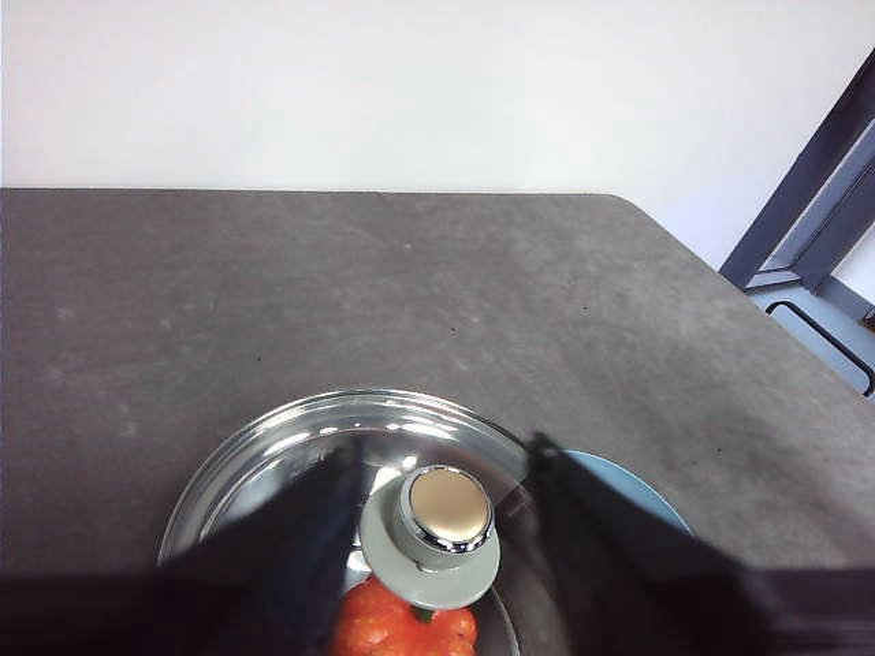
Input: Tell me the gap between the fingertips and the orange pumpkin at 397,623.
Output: 23.2 cm
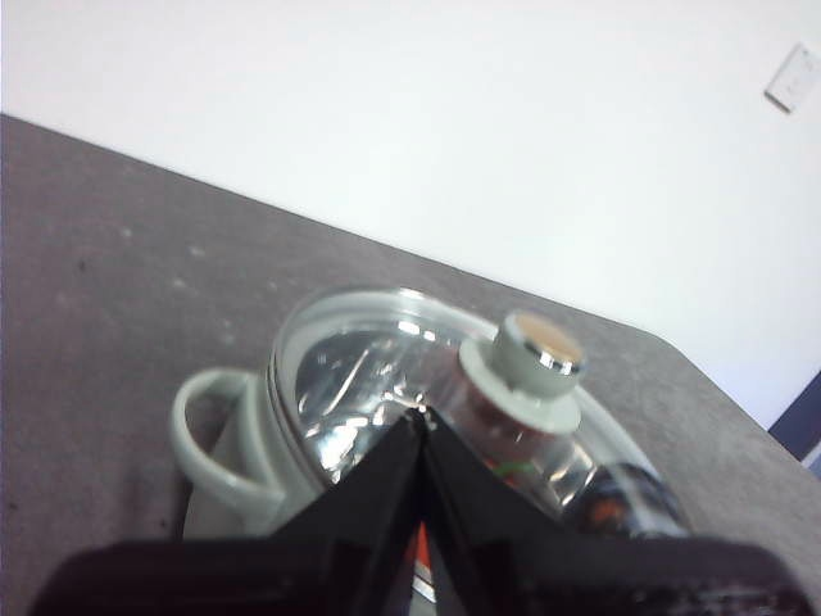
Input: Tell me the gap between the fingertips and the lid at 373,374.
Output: 23.7 cm
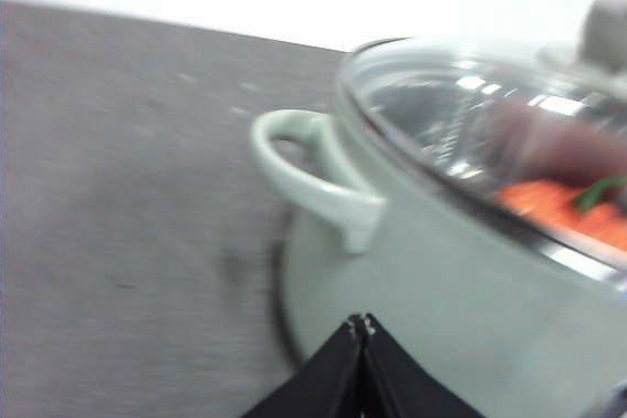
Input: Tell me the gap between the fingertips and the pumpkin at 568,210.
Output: 16.5 cm
